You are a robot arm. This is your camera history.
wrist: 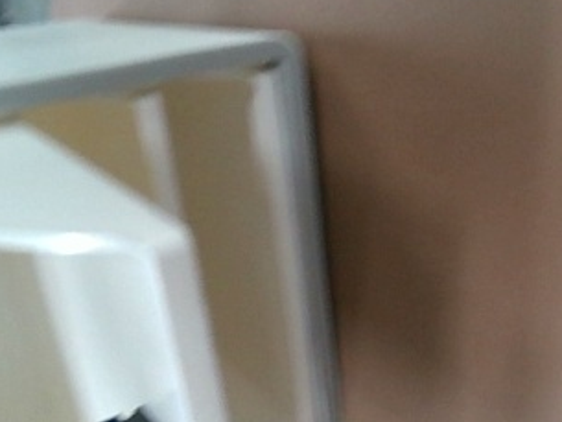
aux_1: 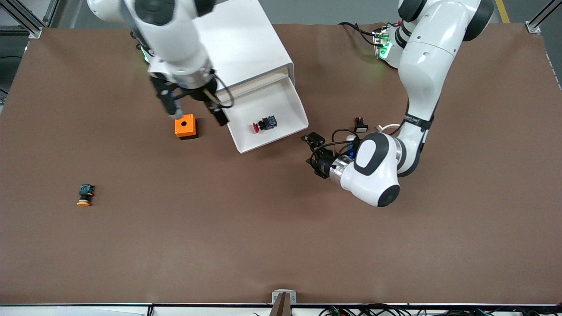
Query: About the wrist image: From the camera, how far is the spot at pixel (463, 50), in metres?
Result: Around 0.298 metres.
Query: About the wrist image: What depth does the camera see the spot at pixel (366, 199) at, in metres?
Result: Maybe 0.388 metres.
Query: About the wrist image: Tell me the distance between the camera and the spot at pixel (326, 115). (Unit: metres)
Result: Roughly 0.401 metres.
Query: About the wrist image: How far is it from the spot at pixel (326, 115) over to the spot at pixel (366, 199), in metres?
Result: The distance is about 0.053 metres.
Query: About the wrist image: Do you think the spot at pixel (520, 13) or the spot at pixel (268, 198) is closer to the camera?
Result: The spot at pixel (520, 13) is nearer the lens.
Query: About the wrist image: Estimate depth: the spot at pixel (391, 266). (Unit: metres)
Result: 0.382 metres.
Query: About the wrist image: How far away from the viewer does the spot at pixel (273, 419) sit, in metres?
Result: About 0.485 metres.
